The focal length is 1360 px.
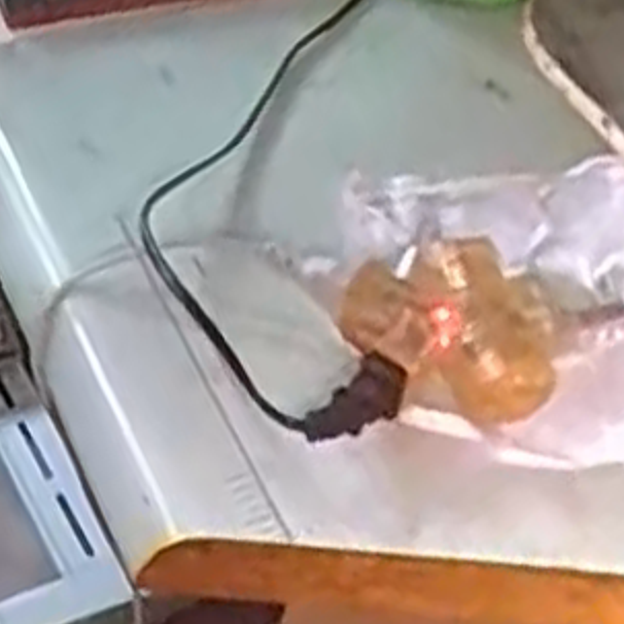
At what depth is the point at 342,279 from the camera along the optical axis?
521mm

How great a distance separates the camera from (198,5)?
0.693 metres

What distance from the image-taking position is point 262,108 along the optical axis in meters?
0.636

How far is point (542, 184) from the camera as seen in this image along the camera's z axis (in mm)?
603

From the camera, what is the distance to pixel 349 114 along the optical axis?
2.112ft

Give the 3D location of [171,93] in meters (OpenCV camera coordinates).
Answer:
(-0.066, -0.102, 0.641)

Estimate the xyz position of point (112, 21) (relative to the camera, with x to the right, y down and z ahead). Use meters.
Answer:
(-0.098, -0.142, 0.672)

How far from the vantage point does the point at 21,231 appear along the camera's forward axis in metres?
0.613

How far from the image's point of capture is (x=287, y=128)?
0.629m

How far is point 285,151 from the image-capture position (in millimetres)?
618

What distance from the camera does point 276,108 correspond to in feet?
2.094

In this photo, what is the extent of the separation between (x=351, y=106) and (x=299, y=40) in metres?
0.055

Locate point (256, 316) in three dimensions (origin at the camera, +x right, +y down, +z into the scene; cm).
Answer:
(-2.2, 0.2, 54.3)
